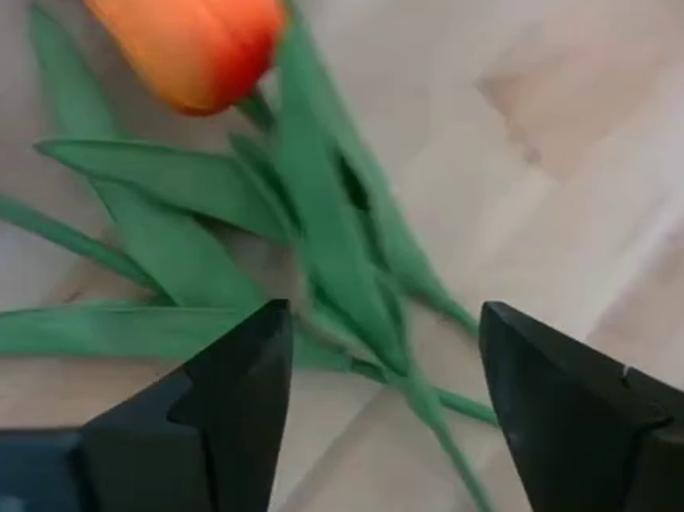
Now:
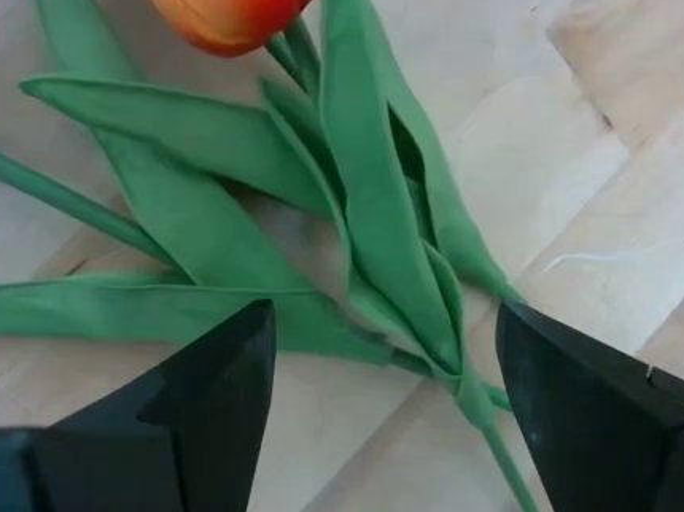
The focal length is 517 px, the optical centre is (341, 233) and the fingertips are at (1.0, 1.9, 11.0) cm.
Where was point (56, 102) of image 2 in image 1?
[63, 159]
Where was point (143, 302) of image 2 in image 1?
[136, 323]
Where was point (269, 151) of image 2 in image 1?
[239, 192]
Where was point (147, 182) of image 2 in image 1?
[136, 221]
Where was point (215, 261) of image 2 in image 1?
[194, 286]
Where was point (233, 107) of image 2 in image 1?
[207, 157]
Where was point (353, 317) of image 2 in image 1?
[316, 331]
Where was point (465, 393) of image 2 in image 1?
[416, 397]
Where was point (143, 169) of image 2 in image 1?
[134, 210]
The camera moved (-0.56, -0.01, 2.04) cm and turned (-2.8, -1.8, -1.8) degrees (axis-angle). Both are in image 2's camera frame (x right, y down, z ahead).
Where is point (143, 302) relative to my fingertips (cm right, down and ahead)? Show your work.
In image 1: (136, 323)
Lens distortion: small
Corrected for the turn = (136, 323) rotated by (2.8, 1.8, 1.8) degrees = (154, 290)
Parallax in y = 290 - 302 = -12 px
Pixels from centre = 290 - 233 = 57 px
Depth = (focal length * move down - pixels from centre * move ahead) / parallax = (517 * (-0.01) - 57 * 2.04) / (-12) = (-5.17 - 116.28) / (-12) = -121.45 / (-12) = 10.1 cm
Right of the camera = (x - centre x) * depth / focal length = (143 - 341) * 10.1 / 517 = -3.9 cm
Down from the camera = (y - centre y) * depth / focal length = (302 - 233) * 10.1 / 517 = 1.3 cm
From the fingertips = (right, down, depth) - fingertips = (-3.9, 1.3, 10.1) - (1.0, 1.9, 11.0) = (-4.9, -0.6, -0.9) cm
Between the fingers? maybe
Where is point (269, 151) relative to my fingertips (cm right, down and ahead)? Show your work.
In image 1: (239, 192)
Lens distortion: small
Corrected for the turn = (239, 192) rotated by (2.8, 1.8, 1.8) degrees = (257, 164)
Parallax in y = 164 - 151 = 13 px
Pixels from centre = 164 - 233 = -69 px
Depth = (focal length * move down - pixels from centre * move ahead) / parallax = (517 * (-0.01) - (-69) * 2.04) / 13 = (-5.17 - (-140.76)) / 13 = 135.59 / 13 = 10.4 cm
Right of the camera = (x - centre x) * depth / focal length = (269 - 341) * 10.4 / 517 = -1.4 cm
Down from the camera = (y - centre y) * depth / focal length = (151 - 233) * 10.4 / 517 = -1.6 cm
From the fingertips = (right, down, depth) - fingertips = (-1.4, -1.6, 10.4) - (1.0, 1.9, 11.0) = (-2.4, -3.5, -0.6) cm
Between the fingers? no
